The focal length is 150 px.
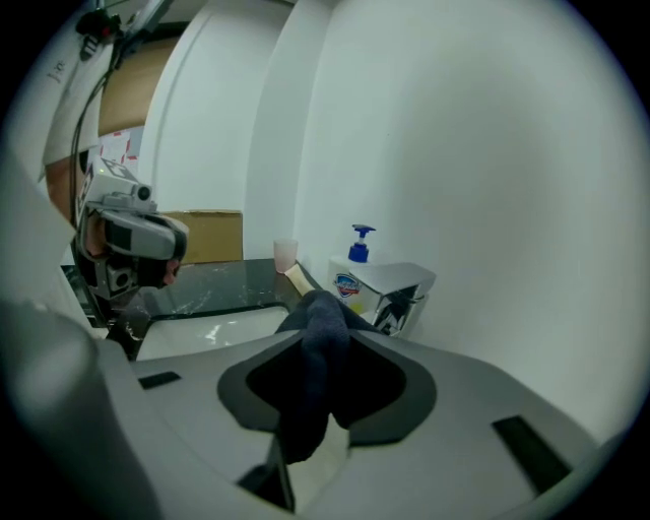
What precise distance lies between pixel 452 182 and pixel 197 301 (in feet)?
1.693

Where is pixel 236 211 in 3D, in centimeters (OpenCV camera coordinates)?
(-49.9, -25.0, 76.0)

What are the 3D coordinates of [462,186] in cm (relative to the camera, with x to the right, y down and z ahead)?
(17.2, -8.9, 14.5)

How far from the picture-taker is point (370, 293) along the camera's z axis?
0.710ft

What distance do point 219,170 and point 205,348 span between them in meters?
0.868

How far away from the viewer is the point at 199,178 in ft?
2.082

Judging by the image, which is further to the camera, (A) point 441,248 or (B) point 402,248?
(B) point 402,248

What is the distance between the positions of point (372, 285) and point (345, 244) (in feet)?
0.840

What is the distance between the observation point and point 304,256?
0.562 metres

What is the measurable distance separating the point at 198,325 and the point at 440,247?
442mm

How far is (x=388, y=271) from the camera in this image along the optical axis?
0.137 meters

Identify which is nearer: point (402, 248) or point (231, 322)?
point (402, 248)

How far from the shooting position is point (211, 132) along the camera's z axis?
570 millimetres

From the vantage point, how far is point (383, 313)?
0.525ft

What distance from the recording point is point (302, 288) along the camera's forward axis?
14.89 inches

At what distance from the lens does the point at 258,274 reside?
45.3 cm

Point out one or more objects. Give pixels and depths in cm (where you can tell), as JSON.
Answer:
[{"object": "faucet", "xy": [401, 289]}, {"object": "cloth", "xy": [310, 355], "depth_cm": 8.5}]

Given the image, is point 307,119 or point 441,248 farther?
point 307,119
